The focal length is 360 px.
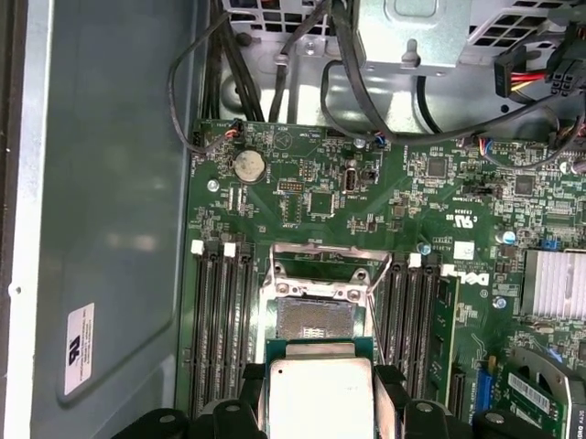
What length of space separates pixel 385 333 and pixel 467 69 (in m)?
0.19

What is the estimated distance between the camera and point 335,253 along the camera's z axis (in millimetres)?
240

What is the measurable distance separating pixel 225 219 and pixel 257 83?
99 mm

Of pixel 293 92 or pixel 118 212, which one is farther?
pixel 293 92

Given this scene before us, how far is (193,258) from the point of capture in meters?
0.23

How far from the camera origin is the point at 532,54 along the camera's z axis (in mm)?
242

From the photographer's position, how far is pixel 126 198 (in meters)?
0.16

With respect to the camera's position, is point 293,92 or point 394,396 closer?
point 394,396

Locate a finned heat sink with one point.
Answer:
(554, 283)

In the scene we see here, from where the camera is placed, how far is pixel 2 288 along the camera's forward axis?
9.4cm

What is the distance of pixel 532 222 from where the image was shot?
0.24 metres

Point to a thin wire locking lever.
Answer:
(378,279)

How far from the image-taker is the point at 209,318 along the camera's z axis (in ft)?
0.79

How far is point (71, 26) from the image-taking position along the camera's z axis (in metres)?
0.11

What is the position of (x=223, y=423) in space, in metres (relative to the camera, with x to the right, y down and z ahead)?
(-0.018, 0.052, 0.094)

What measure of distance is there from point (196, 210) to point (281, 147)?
0.07 m

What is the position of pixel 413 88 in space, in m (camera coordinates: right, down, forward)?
(0.083, -0.094, 0.248)

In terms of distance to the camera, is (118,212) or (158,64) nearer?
(118,212)

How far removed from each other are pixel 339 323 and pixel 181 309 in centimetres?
10.6

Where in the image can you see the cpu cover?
(316,251)
